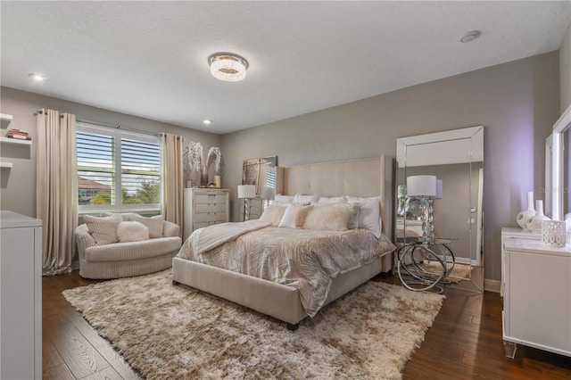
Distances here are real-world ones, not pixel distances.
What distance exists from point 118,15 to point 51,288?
10.2 ft

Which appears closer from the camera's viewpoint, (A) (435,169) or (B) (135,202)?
(A) (435,169)

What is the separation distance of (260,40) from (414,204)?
2.71 metres

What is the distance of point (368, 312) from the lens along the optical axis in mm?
2441

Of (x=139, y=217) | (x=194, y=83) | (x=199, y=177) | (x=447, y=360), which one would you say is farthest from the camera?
(x=199, y=177)

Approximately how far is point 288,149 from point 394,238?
2.46m

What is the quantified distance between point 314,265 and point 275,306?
0.47 meters

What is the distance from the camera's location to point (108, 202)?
4.46m

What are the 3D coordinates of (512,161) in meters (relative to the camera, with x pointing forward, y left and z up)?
(2.92, -2.50, 0.32)

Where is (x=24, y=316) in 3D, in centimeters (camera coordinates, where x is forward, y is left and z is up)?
(112, 110, -53)

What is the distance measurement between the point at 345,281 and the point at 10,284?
244 centimetres

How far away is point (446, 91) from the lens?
3340mm

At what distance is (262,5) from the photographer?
6.74ft

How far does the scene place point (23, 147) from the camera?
364cm

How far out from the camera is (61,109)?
396 centimetres

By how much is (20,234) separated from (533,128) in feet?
13.7

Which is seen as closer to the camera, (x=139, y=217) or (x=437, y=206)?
(x=437, y=206)

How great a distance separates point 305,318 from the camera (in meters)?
2.34

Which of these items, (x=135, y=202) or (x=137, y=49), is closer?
(x=137, y=49)

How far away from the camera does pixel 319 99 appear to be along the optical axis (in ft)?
13.4

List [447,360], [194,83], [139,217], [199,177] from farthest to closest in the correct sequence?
[199,177], [139,217], [194,83], [447,360]

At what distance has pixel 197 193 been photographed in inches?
203

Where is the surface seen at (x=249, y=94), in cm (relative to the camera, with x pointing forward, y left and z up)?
(384, 52, 139)
